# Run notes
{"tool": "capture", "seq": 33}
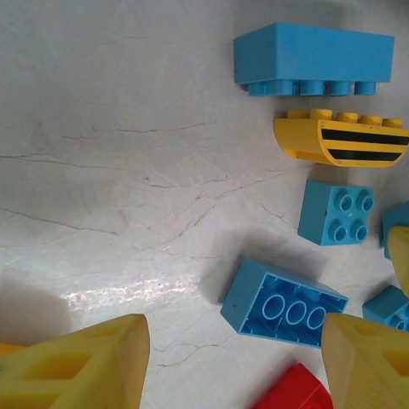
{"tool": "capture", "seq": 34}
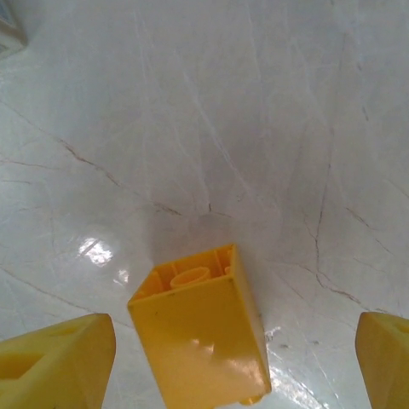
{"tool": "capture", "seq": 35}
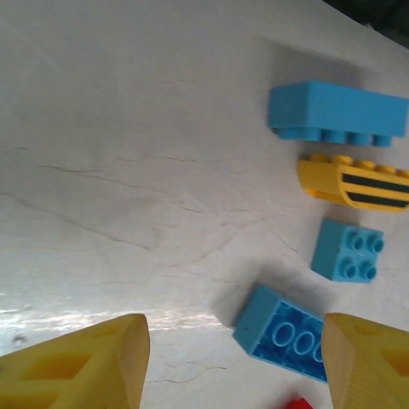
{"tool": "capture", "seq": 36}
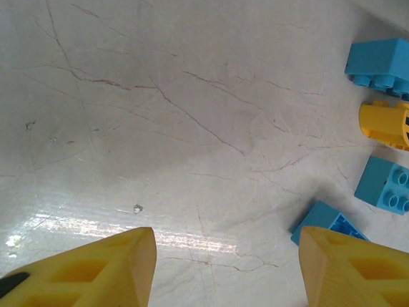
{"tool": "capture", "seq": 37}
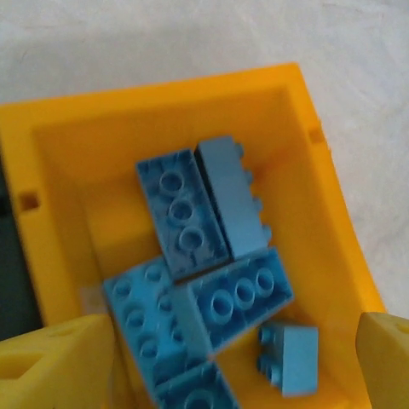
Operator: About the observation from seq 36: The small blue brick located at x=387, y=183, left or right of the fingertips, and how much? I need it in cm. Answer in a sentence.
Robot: The horizontal offset in the image from the tool tip to the small blue brick located at x=387, y=183 is 11 cm right.
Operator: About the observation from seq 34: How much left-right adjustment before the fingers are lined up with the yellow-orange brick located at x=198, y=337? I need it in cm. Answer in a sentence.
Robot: Taken left-right from the claw, the yellow-orange brick located at x=198, y=337 is located 1 cm left.
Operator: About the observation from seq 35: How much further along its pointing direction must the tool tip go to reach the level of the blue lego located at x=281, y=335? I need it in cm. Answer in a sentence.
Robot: The approach-axis offset between the TCP and the blue lego located at x=281, y=335 is 6 cm.
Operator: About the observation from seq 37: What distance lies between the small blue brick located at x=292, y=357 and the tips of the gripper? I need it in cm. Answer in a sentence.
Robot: The distance separating the small blue brick located at x=292, y=357 from the fingertips is 9 cm.
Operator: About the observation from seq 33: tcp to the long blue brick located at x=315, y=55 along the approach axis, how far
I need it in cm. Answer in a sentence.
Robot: The long blue brick located at x=315, y=55 lies ahead of the gripper tips, along the gripper axis, by 7 cm.
